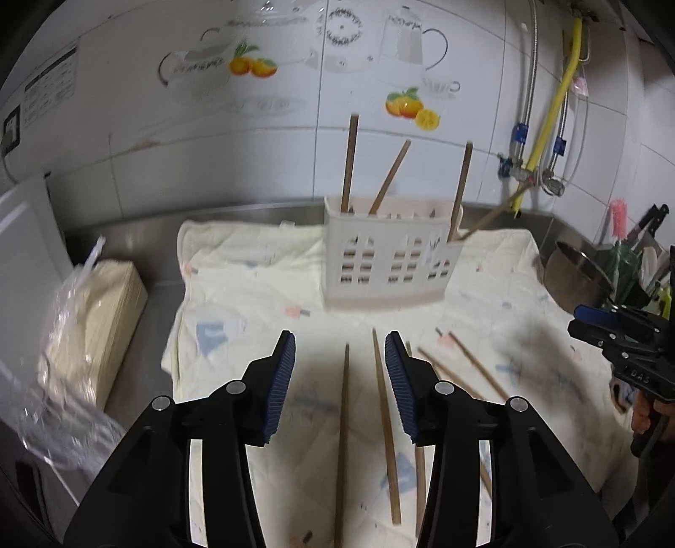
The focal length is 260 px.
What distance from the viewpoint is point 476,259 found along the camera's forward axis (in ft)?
1.576

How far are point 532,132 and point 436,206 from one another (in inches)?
13.49

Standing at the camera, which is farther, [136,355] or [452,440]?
[136,355]

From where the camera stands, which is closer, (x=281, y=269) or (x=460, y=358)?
(x=460, y=358)

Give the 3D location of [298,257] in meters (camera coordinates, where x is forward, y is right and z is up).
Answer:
(0.389, -0.063, 0.023)

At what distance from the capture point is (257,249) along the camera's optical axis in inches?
14.19

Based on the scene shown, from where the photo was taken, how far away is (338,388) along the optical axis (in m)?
0.259

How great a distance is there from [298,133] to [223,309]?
26.3 cm

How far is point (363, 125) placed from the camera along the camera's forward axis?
0.339m

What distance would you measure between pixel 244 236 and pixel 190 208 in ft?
0.337

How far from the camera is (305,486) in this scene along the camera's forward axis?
16.9 centimetres

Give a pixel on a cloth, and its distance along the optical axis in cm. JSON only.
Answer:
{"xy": [315, 442], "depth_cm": 20.7}

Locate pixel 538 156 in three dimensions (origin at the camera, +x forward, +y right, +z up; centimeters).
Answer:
(39.7, 42.8, 25.0)

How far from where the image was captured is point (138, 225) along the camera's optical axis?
307mm

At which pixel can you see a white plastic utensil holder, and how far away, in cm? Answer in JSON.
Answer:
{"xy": [386, 257], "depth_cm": 31.0}

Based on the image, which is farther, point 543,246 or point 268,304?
point 543,246

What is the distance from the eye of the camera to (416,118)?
0.346 metres

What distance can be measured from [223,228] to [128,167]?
0.649 ft

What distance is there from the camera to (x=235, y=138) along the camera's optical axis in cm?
30.7

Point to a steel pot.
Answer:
(576, 274)
